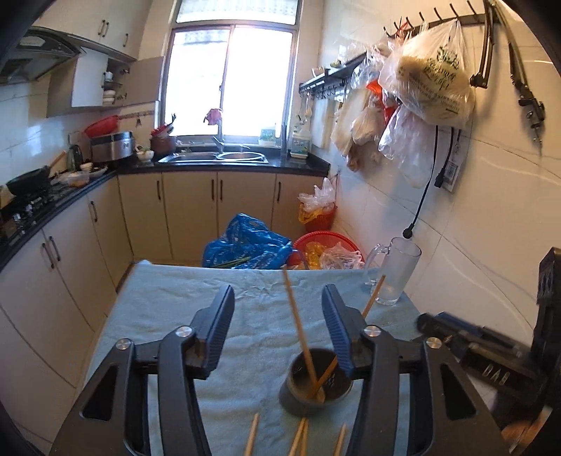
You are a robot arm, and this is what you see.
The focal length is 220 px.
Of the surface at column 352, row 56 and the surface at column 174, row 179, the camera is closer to the surface at column 352, row 56.
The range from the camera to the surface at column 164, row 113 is 58.1 in.
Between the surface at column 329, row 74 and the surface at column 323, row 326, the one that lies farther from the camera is the surface at column 329, row 74.
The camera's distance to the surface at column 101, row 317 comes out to 35.8 in.
